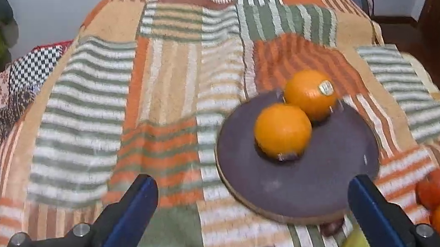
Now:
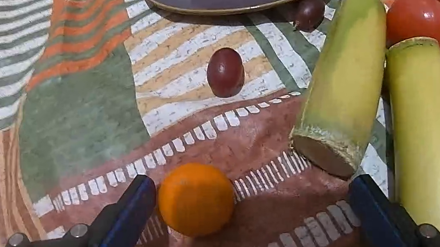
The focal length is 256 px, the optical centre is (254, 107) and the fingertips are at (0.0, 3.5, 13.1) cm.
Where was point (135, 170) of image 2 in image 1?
out of view
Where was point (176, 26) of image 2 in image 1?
[241, 211]
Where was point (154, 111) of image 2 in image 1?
out of view
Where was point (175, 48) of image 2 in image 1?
[237, 227]
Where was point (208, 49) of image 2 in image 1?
[260, 239]
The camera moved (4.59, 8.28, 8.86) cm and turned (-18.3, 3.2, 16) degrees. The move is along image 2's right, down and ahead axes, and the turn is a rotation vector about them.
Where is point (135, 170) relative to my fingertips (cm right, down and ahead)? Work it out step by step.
Match in image 1: out of view, so can't triangulate
Depth by eye ≈ 12.5 cm
Right of the camera ≈ -6.4 cm
Down from the camera ≈ 3.4 cm
From the fingertips = (right, down, depth) - fingertips = (-6.4, 3.4, 12.5) - (0.0, 3.5, 13.1) = (-6.4, -0.1, -0.6) cm
Would the fingertips close on that exact spot? no
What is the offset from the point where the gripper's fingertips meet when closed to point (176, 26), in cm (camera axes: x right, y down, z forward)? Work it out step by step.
Match in image 1: (241, 211)
Lens distortion: too large to triangulate
Depth by eye ≈ 17.1 cm
Right of the camera ≈ -5.6 cm
Down from the camera ≈ -5.8 cm
From the fingertips = (right, down, depth) - fingertips = (-5.6, -5.8, 17.1) - (0.0, 3.5, 13.1) = (-5.6, -9.3, 4.0) cm
Would the fingertips close on that exact spot? no
